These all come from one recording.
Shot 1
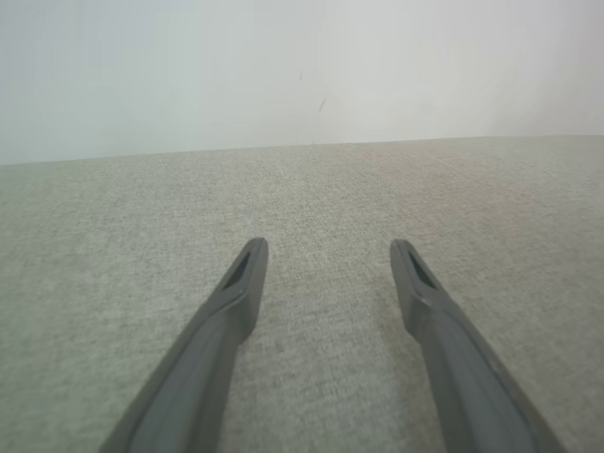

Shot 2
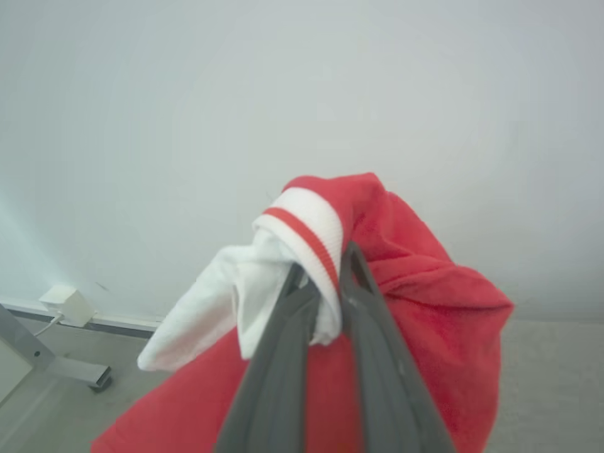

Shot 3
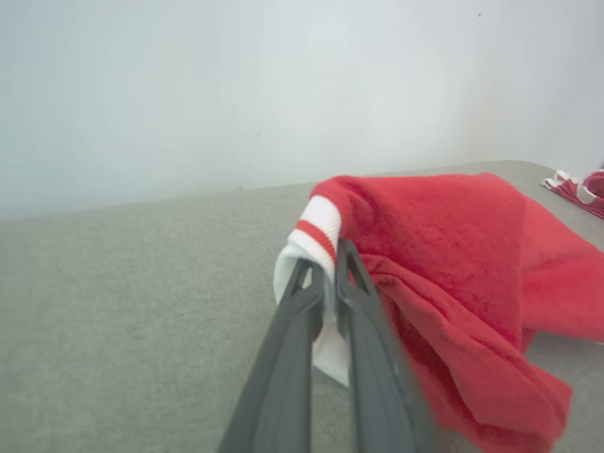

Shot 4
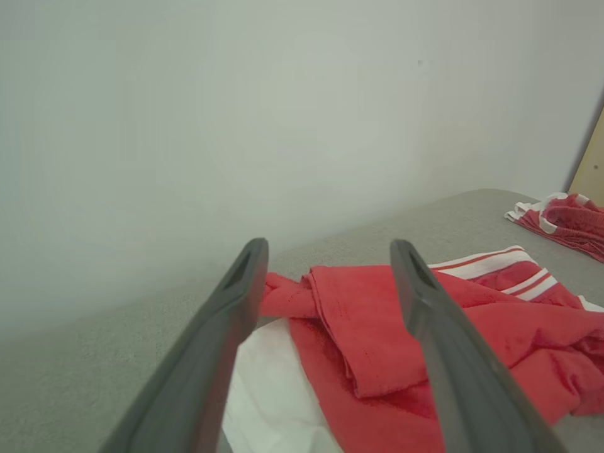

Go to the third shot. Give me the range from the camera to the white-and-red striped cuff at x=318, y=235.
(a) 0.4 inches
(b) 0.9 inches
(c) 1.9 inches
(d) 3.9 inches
(d)
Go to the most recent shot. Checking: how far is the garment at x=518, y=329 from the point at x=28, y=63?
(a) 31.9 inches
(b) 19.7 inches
(b)
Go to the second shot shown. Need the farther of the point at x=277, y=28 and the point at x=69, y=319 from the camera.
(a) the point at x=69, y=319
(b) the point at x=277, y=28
(a)
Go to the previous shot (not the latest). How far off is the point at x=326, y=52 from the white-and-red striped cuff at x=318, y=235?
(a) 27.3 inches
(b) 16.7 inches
(b)
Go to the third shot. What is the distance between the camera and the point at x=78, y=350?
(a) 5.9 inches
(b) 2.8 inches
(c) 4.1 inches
(a)
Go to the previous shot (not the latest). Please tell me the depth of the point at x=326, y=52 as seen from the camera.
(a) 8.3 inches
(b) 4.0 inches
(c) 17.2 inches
(c)
